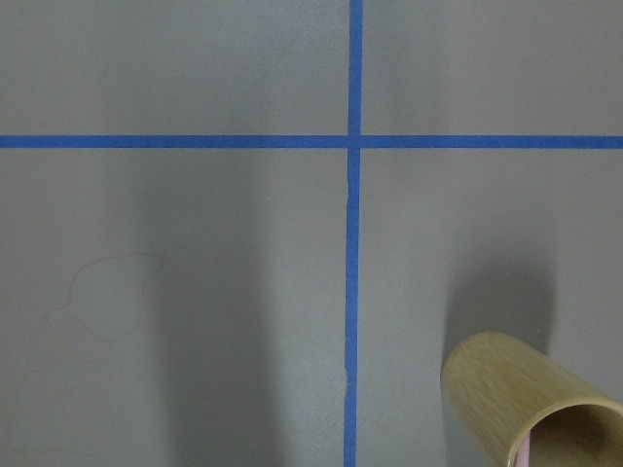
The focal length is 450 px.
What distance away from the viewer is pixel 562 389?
0.245 metres

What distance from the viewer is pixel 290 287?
1.181 feet

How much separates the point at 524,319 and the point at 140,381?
0.313 m

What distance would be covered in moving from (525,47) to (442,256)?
172 mm

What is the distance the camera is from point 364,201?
35.4 centimetres

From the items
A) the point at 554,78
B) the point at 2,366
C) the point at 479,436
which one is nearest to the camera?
the point at 479,436

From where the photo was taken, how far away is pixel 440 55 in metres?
0.346

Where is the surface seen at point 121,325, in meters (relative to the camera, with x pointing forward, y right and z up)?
(0.365, -0.155, -0.076)

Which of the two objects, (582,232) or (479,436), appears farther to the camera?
(582,232)

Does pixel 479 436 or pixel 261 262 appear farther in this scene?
pixel 261 262

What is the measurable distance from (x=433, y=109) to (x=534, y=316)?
0.182m

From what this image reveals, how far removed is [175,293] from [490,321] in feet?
0.828

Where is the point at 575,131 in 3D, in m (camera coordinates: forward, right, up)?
(0.347, 0.203, 0.078)

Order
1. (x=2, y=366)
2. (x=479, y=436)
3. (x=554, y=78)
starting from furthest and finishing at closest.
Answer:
(x=2, y=366), (x=554, y=78), (x=479, y=436)

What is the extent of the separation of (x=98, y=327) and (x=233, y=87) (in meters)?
0.221

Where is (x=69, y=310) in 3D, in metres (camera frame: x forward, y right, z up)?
(0.365, -0.197, -0.064)

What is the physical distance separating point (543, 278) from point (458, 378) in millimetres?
107

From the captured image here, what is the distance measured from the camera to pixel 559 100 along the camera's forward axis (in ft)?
1.134

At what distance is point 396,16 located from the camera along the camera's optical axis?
34.4cm

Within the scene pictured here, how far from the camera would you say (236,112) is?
35.2 centimetres

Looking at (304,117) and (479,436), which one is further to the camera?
(304,117)

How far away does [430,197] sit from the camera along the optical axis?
353 mm

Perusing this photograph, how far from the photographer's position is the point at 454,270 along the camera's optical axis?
35.6 cm
